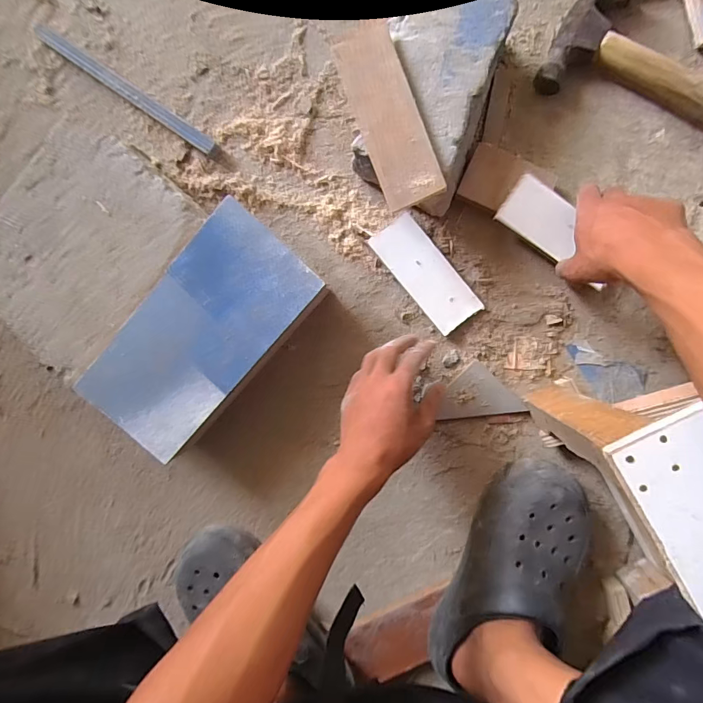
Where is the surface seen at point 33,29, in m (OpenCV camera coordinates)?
(-0.389, -0.395, 0.493)

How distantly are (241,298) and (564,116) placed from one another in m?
0.418

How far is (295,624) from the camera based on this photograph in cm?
28.0

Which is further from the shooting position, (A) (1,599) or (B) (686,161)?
(A) (1,599)

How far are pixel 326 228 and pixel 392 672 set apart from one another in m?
0.546

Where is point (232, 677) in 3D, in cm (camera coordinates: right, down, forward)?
(-7.1, 19.5, 24.1)

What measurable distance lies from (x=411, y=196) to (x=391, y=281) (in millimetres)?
113

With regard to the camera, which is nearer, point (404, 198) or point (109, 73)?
point (404, 198)

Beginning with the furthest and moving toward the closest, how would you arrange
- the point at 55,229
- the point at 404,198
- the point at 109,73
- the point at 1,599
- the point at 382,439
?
1. the point at 1,599
2. the point at 109,73
3. the point at 55,229
4. the point at 404,198
5. the point at 382,439

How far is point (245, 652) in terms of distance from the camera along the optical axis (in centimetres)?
25.0

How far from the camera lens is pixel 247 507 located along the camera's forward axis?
521 millimetres

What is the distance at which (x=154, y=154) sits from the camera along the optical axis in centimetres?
49.9

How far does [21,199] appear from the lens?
17.31 inches

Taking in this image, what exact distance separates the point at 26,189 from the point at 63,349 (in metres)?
0.178

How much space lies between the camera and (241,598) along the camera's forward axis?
0.271 meters

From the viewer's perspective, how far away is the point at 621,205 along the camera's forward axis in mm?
355

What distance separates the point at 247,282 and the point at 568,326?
369mm

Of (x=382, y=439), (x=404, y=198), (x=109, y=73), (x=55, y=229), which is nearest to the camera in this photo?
(x=382, y=439)

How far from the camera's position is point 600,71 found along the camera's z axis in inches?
17.66

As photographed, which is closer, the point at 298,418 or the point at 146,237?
the point at 146,237

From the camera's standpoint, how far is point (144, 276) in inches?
17.07

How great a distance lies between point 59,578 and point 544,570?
614 millimetres

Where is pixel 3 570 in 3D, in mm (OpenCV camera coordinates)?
(-478, 301, 552)
